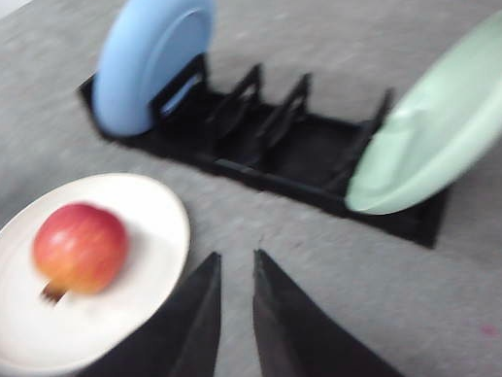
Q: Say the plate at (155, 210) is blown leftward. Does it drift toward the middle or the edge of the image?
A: The edge
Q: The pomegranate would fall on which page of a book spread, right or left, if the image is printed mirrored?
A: Right
